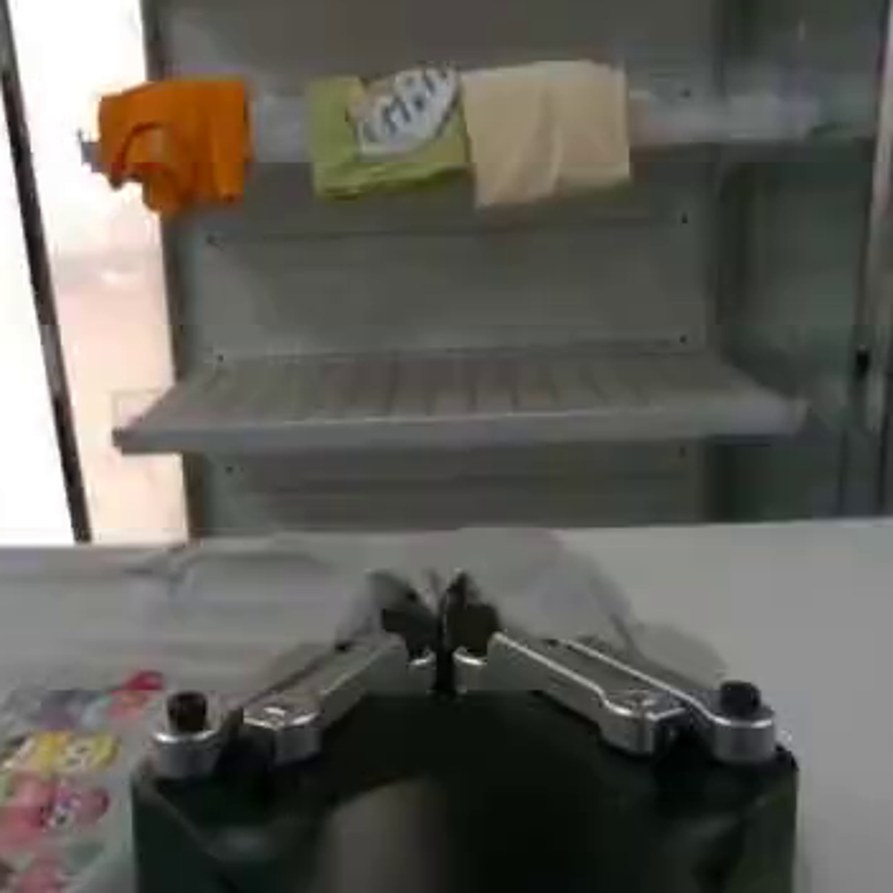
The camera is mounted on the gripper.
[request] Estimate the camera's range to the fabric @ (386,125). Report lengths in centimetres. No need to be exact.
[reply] 100
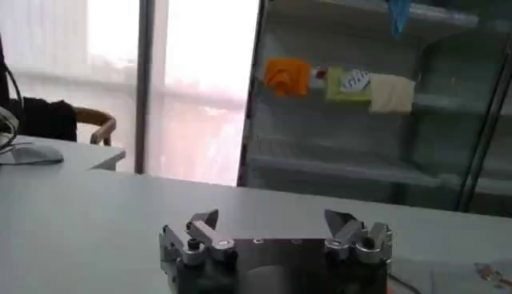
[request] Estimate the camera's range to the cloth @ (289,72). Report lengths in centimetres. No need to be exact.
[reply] 108
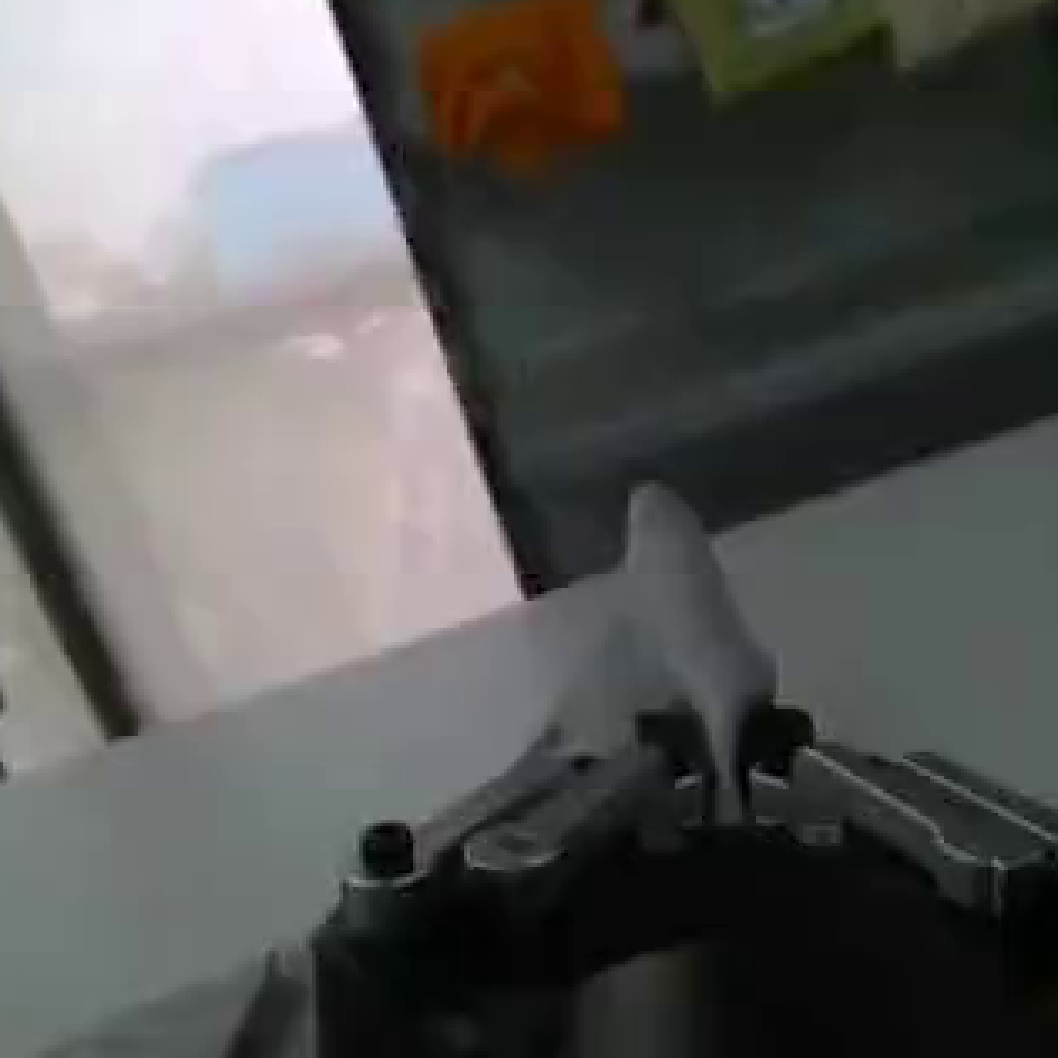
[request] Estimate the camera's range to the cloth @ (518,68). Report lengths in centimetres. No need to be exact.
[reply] 104
